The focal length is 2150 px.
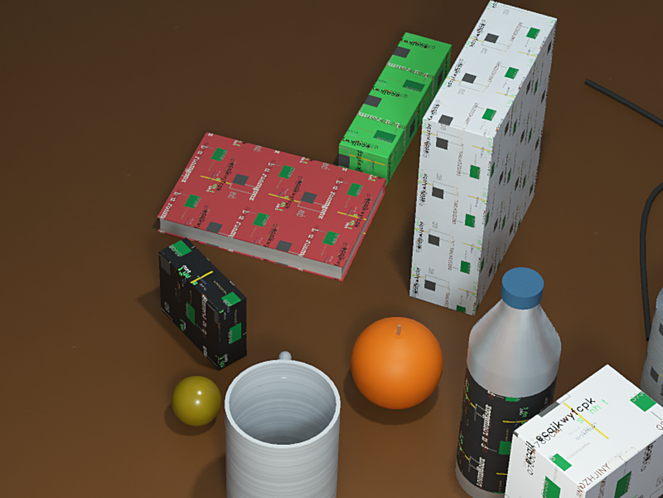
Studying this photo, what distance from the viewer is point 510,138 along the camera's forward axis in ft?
5.72

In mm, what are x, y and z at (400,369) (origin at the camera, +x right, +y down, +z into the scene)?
(55, 95, 1702)

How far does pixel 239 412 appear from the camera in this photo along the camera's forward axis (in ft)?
5.43

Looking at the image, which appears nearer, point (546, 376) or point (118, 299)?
point (546, 376)

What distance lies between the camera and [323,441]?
62.85 inches

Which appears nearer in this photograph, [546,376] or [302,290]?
[546,376]

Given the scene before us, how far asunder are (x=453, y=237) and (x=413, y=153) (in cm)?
21.1

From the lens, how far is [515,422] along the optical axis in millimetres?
1612

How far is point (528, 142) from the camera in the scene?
1824 mm

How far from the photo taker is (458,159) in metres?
1.71

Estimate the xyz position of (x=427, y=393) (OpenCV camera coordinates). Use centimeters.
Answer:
(7.7, 11.5, 172.2)

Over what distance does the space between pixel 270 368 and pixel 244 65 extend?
0.48 metres

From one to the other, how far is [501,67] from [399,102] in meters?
0.23

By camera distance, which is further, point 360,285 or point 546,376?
point 360,285

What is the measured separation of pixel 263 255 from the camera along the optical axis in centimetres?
186.1

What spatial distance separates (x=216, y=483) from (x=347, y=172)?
35.4 centimetres

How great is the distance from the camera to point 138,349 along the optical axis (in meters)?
1.79
